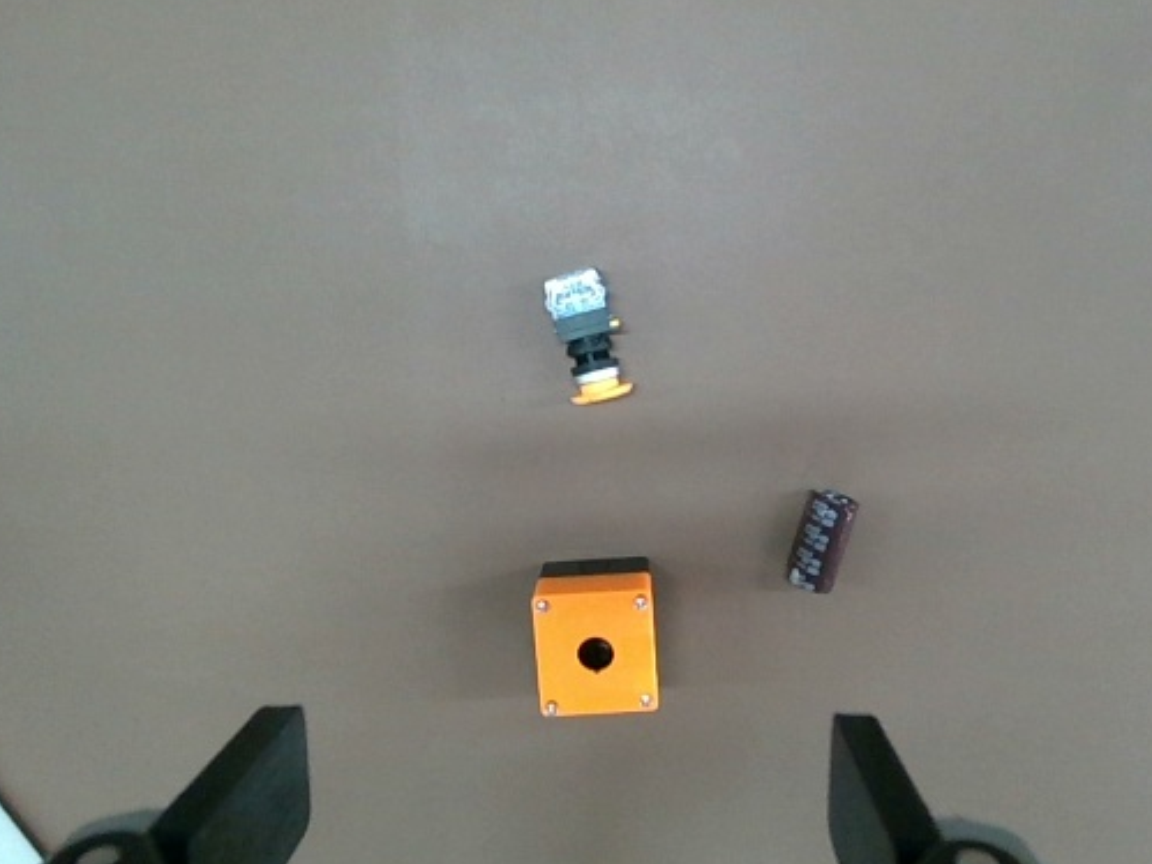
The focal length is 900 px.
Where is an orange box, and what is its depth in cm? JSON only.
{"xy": [592, 604], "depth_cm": 53.4}
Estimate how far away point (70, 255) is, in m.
0.554
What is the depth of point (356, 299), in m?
0.560
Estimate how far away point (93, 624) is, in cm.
59.5
